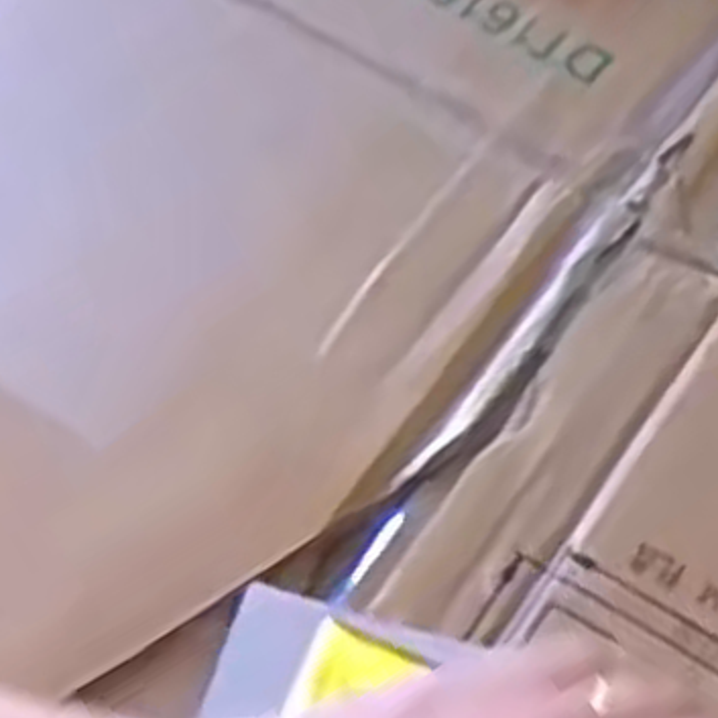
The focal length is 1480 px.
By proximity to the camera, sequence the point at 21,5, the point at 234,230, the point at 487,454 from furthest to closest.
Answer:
the point at 21,5 > the point at 234,230 > the point at 487,454

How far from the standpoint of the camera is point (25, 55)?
1.372 feet

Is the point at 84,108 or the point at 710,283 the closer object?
the point at 710,283

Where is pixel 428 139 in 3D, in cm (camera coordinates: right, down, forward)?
(1.9, -5.8, 39.6)

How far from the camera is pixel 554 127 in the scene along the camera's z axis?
397 millimetres

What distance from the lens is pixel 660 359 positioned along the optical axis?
35.7 cm

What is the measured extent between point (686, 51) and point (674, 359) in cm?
10.1

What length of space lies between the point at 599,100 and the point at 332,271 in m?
0.089

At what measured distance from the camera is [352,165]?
1.296 feet

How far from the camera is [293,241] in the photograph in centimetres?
38.4

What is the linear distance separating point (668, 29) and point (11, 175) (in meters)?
0.182

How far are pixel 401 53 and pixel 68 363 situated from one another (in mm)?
125

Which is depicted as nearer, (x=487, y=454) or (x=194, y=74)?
(x=487, y=454)

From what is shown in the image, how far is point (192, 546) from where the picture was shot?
0.343 meters

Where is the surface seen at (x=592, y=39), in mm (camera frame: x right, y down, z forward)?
(65, -88, 414)

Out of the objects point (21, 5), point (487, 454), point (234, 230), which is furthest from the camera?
point (21, 5)

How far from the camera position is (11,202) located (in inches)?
15.62

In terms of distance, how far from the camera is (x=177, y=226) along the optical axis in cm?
38.9

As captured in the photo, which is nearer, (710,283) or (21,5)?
(710,283)

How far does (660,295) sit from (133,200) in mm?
138

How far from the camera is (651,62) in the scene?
40.8 cm

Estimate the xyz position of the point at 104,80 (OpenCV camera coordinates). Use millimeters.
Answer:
(-66, -73, 407)

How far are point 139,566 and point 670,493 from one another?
12.3 centimetres
